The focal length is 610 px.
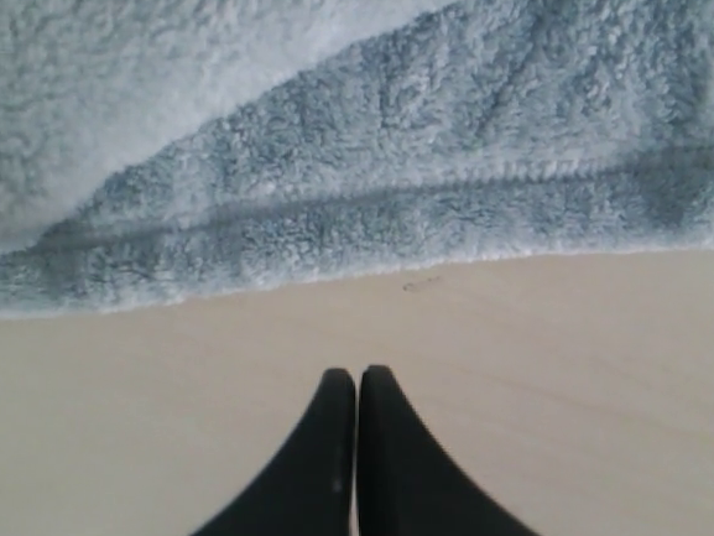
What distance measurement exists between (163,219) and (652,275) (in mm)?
118

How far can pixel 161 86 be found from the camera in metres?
0.102

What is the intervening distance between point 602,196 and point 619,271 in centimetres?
2.0

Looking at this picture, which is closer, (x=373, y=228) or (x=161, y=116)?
(x=161, y=116)

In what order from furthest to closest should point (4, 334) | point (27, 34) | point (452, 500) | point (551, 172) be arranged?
point (4, 334) → point (551, 172) → point (27, 34) → point (452, 500)

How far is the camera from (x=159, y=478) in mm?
180

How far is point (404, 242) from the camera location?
14.0 cm

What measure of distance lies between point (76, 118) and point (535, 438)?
0.430 feet

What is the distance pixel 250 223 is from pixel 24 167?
0.171ft

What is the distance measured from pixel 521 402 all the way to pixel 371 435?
3.08 inches

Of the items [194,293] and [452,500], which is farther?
[194,293]

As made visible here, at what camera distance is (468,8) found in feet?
0.420

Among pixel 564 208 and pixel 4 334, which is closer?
pixel 564 208

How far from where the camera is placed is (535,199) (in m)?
0.141

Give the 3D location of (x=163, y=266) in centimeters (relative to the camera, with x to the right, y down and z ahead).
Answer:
(-4.7, 0.0, 14.9)

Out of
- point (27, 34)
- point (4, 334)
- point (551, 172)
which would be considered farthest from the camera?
point (4, 334)

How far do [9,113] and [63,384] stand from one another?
97 mm

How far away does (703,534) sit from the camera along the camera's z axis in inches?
6.49

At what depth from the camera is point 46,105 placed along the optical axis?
0.099m

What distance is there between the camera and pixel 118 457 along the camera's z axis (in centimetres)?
17.9

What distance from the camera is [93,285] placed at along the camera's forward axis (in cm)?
15.2

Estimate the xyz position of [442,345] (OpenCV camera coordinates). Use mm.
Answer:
(22, 20, 157)

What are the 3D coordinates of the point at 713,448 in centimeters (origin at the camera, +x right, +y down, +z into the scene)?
(9.0, 4.6, 15.7)
